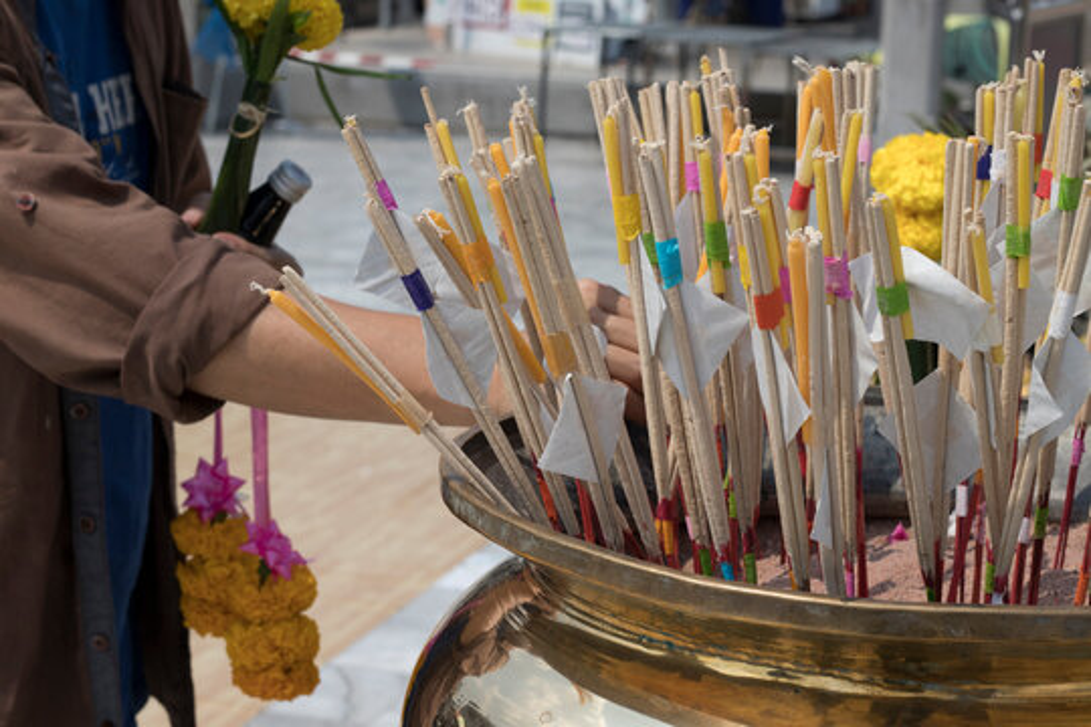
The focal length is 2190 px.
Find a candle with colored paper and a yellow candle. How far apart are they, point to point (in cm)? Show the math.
Candle with colored paper: at (1025, 209), depth ≈ 157.6 cm
Yellow candle: at (514, 247), depth ≈ 167.4 cm
Difference across the image ≈ 37.1 cm
Depth difference = 167.4 - 157.6 = 9.8 cm
Total distance = sqrt(difference across the image^2 + depth difference^2) = sqrt(37.1^2 + 9.8^2) = 38.4 cm
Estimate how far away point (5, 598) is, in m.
2.498
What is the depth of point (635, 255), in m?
1.640
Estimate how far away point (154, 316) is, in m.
2.008
